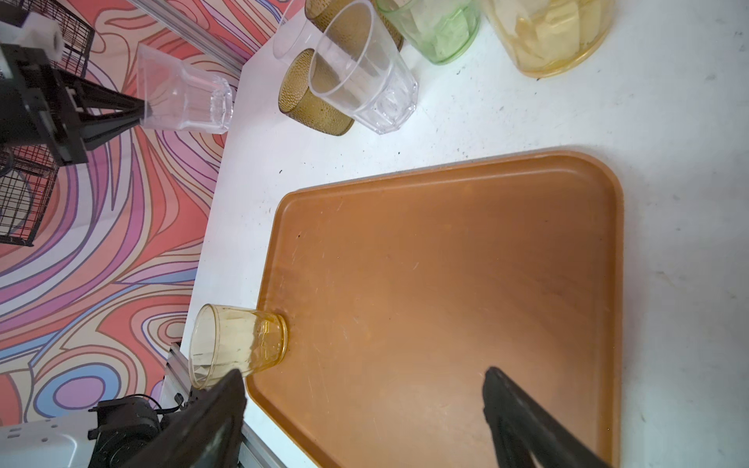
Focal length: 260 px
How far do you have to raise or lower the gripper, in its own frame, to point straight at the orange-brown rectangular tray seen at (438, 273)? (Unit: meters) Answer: Down 0.040 m.
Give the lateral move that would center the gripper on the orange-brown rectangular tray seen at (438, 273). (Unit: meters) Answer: Right 0.068 m.
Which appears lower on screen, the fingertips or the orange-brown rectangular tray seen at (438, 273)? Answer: The fingertips.
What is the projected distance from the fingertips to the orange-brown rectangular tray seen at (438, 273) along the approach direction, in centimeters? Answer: 11.9 cm.
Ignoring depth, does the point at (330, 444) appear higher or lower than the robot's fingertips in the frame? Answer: Lower.
